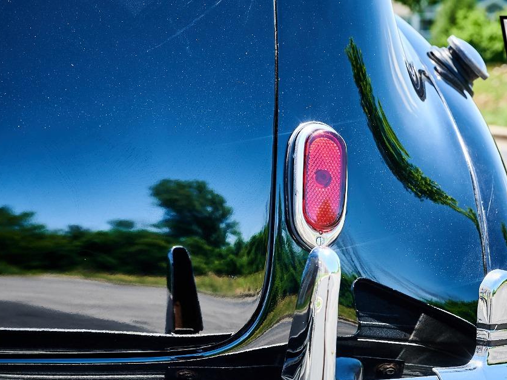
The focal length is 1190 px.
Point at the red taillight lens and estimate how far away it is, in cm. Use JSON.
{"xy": [324, 180], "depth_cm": 130.3}
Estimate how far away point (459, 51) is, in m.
1.739
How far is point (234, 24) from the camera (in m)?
1.312
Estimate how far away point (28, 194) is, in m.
1.257
